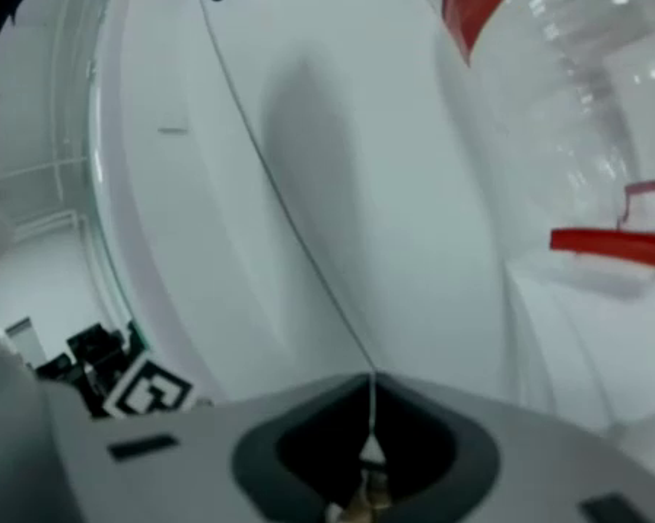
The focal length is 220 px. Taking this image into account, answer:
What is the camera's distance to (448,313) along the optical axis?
1.174 ft

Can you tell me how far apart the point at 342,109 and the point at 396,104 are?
3.75 inches

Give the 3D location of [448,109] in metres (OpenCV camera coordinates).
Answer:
(0.169, -0.229, 0.258)

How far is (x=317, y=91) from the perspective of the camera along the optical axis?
352 mm

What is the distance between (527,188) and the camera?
0.222 meters

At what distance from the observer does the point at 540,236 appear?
22.7cm

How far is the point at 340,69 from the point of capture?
0.317 m

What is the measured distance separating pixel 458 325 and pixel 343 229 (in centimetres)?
28.7

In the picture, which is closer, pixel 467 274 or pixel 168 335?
pixel 467 274

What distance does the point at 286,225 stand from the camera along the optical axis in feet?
1.586

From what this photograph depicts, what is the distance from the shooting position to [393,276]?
395 mm

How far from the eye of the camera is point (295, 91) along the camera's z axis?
1.226 feet

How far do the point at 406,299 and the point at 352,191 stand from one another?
0.225 metres

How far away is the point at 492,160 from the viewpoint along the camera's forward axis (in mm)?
243

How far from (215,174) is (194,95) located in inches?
10.40

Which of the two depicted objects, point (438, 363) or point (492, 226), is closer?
point (492, 226)

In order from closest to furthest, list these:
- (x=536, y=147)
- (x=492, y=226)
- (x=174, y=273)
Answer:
(x=536, y=147) < (x=492, y=226) < (x=174, y=273)

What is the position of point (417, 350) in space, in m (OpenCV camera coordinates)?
(0.186, 0.190, 0.416)

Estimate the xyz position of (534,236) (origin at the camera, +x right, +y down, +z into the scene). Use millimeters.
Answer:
(296, -39, 233)

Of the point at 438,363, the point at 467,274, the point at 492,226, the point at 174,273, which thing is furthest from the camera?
the point at 174,273

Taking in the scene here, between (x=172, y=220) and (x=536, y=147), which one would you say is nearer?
(x=536, y=147)

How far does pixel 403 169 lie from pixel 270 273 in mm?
398

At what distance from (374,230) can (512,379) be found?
16.49 inches
